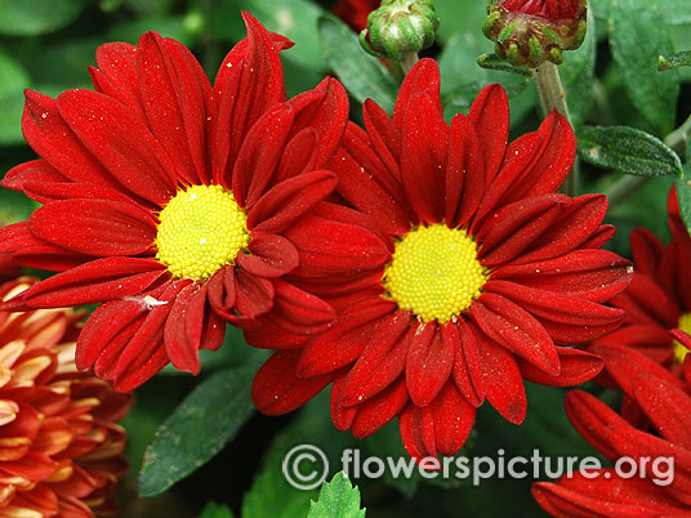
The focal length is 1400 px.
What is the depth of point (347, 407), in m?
0.21
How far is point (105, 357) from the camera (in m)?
0.20
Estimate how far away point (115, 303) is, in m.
0.20
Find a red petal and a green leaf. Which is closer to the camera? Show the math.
Red petal: at (245, 90), depth: about 20.4 cm
Green leaf: at (197, 429), depth: about 24.4 cm
Comparison: 20.4 < 24.4
Closer: red petal
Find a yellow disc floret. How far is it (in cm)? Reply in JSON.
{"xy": [435, 272], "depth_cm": 21.7}
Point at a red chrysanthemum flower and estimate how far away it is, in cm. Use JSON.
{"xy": [451, 276], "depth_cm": 21.8}
